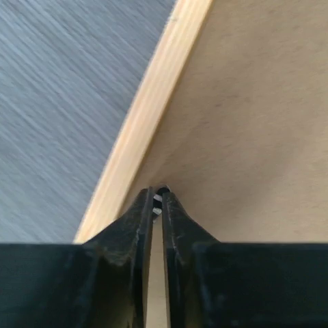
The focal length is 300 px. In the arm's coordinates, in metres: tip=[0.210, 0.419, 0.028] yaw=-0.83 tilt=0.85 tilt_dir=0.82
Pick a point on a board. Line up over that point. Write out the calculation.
Board: at (316, 136)
Spot straight below the gripper: (159, 195)
Gap right in the picture ≈ 0.077 m
Gap up in the picture ≈ 0.031 m
Picture right, in the arm's axes = (cos(yaw), sin(yaw)) = (cos(-0.83), sin(-0.83)) = (0.675, -0.738)
Picture up, in the arm's axes = (-sin(yaw), cos(yaw)) = (0.738, 0.675)
Move = gap right * picture right + gap up * picture up = 0.077 * (0.675, -0.738) + 0.031 * (0.738, 0.675) = (0.075, -0.036) m
Goal = tip + move = (0.210, 0.419) + (0.075, -0.036) = (0.285, 0.383) m
Distance to move = sqrt(0.075^2 + (-0.036)^2) = 0.083 m
Lined up to begin with (within 0.02 m)? 0.083 >= 0.02, so no
